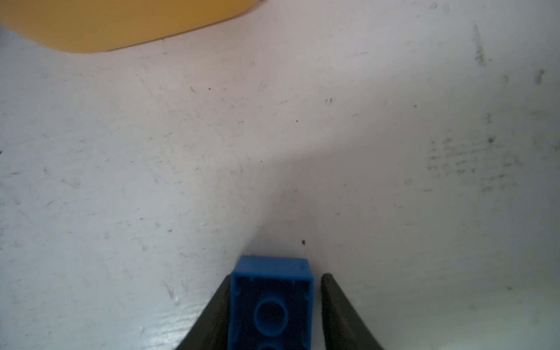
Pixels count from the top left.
[request] what is distance between the spot at (325, 78) and the yellow tub @ (121, 24)
[reply] 94 millimetres
[request] The yellow tub @ (121, 24) — depth?
[reply] 84 millimetres
[request] Say the depth of the spot at (89, 187).
[reply] 99 millimetres
[request] Find the depth of the spot at (323, 283).
[reply] 88 millimetres
[request] Looking at this photo, what's the depth of the spot at (486, 191)?
[reply] 99 millimetres
